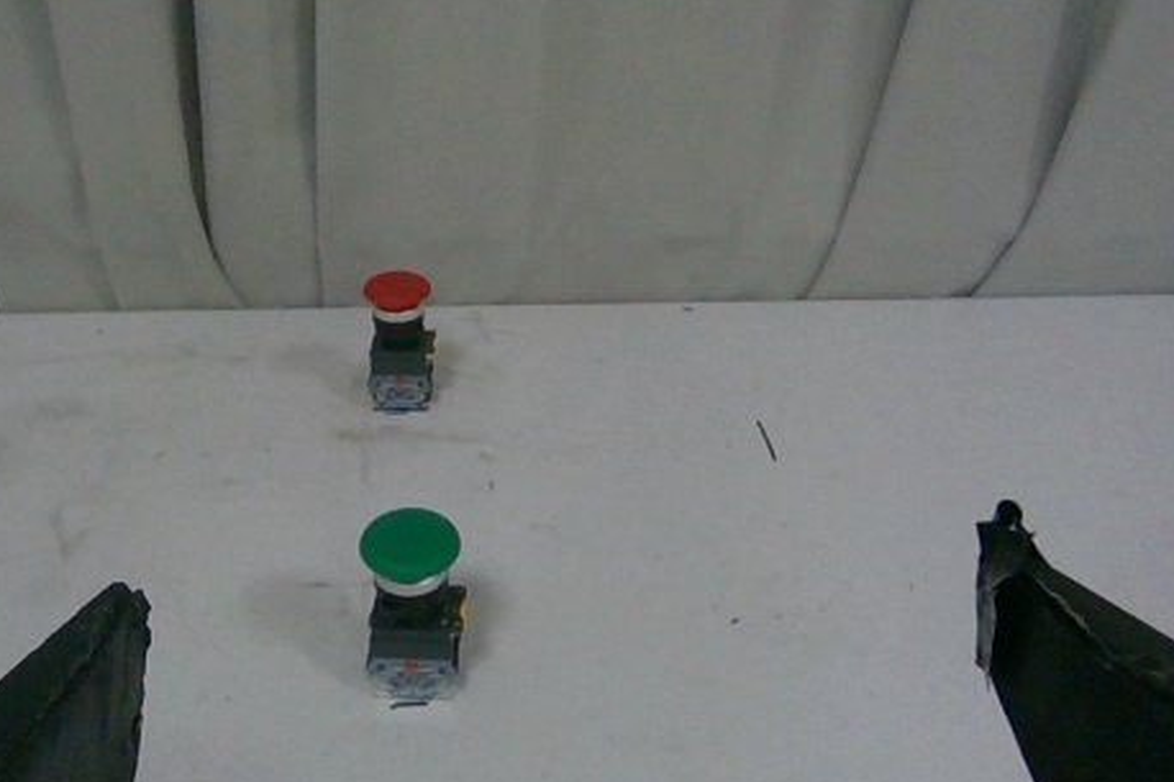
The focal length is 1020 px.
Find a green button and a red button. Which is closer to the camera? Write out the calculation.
Green button: pixel (411, 601), depth ≈ 38.3 cm
Red button: pixel (396, 342), depth ≈ 57.2 cm
Compare the depths: 38.3 < 57.2
Closer to the camera: green button
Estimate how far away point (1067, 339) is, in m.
0.65
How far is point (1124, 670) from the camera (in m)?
0.08
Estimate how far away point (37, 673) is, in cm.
8.3
